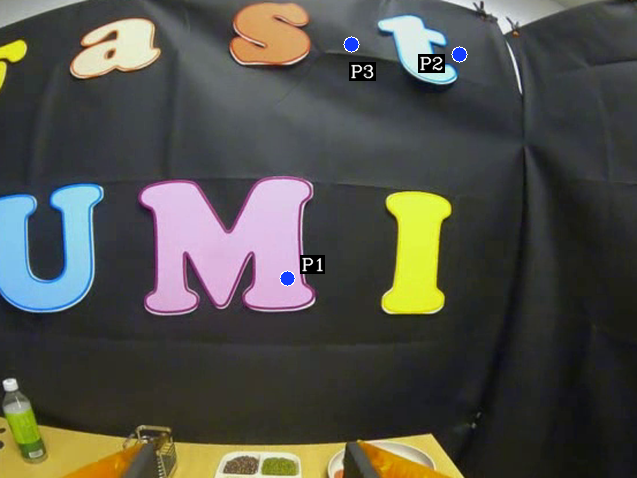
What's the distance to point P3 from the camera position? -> approx. 84.5 cm
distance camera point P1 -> approx. 76.3 cm
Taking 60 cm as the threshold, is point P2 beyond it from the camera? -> yes
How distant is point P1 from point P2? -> approx. 87.1 cm
